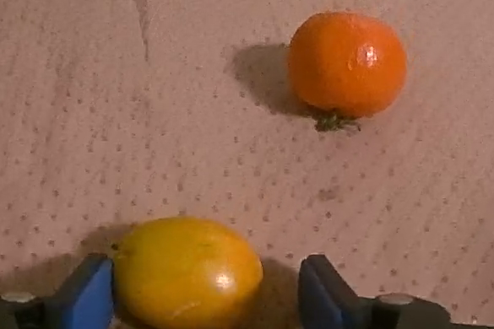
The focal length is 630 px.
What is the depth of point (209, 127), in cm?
22.4
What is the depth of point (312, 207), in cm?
19.7
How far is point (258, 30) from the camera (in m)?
0.27
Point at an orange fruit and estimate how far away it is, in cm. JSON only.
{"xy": [347, 63], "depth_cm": 20.5}
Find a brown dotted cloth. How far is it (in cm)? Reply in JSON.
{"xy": [57, 63], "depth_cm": 25.1}
